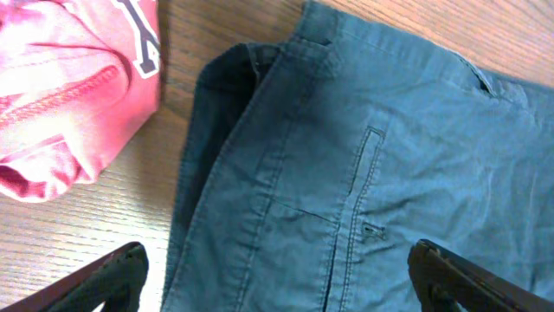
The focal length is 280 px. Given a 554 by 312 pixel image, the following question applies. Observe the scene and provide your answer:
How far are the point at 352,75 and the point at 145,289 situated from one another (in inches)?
7.29

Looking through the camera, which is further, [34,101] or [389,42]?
[389,42]

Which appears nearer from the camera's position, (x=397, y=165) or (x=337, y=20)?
(x=337, y=20)

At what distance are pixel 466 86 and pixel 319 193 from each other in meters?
0.143

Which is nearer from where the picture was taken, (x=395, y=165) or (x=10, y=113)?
(x=10, y=113)

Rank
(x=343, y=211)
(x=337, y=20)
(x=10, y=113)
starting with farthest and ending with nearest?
(x=343, y=211) → (x=337, y=20) → (x=10, y=113)

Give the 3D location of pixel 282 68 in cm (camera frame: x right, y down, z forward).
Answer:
(0.2, -4.9, 15.9)

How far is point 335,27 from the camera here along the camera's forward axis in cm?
16.5

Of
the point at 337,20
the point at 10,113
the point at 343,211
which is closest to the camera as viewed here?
the point at 10,113

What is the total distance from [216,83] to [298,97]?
58mm

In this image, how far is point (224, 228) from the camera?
159mm

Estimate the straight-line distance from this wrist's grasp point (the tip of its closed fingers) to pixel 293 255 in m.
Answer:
0.082

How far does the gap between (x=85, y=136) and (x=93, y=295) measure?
100 millimetres

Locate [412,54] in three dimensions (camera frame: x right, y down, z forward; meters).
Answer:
(0.090, -0.069, 0.189)

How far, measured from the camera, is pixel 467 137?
23.4 cm

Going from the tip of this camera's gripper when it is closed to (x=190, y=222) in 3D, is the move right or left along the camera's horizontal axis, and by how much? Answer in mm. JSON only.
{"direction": "left", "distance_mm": 55}

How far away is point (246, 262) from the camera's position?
16.1 centimetres

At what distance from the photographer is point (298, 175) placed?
0.579 feet

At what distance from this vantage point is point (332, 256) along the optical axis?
181 mm

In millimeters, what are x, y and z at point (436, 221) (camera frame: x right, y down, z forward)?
(120, 50, 213)

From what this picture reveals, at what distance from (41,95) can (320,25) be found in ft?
0.479

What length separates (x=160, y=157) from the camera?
0.177 metres

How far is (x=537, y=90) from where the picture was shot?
262mm

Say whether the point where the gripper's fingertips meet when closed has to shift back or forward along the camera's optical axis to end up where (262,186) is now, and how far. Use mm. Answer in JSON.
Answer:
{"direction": "forward", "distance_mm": 73}

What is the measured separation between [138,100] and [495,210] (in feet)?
0.935

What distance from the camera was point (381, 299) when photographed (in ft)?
0.607

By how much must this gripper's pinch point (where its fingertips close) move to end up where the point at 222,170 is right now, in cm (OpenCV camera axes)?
(-3.1, -2.6, 6.3)
